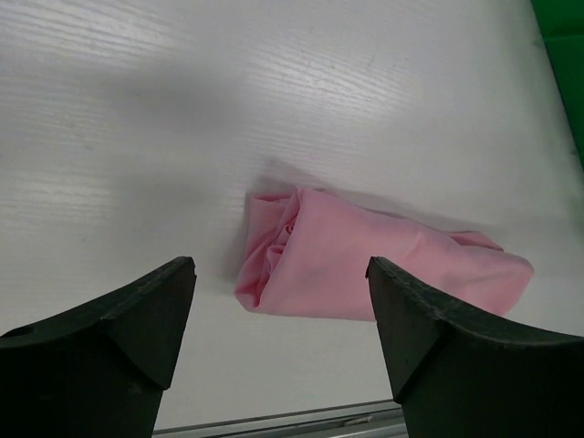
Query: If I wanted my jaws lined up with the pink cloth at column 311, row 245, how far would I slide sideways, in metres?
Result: 0.016 metres right
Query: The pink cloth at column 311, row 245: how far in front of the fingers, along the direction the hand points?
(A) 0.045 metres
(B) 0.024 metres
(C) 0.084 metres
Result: A
